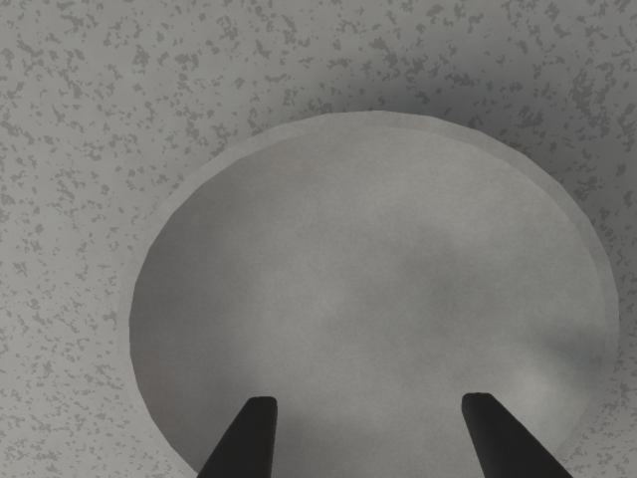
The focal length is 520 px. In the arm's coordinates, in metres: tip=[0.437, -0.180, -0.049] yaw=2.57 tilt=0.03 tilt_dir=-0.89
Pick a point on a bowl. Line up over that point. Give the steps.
Bowl: at (366, 299)
Spot straight below the gripper: (364, 353)
Offset right in the picture ≈ 0.001 m
Offset up in the picture ≈ 0.017 m
Picture right, in the arm's axes = (cos(yaw), sin(yaw)) = (cos(2.57), sin(2.57)) = (-0.841, 0.541)
Picture up, in the arm's axes = (-sin(yaw), cos(yaw)) = (-0.541, -0.841)
Move = offset right · picture right + offset up · picture up = 0.001 · (-0.841, 0.541) + 0.017 · (-0.541, -0.841) = (-0.010, -0.014) m
Target = tip + move = (0.437, -0.180) + (-0.010, -0.014) = (0.427, -0.194) m
Length of the move = √((-0.010)² + (-0.014)²) = 0.017 m
Lined up before the move (within 0.02 m)? 0.017 < 0.02, so yes
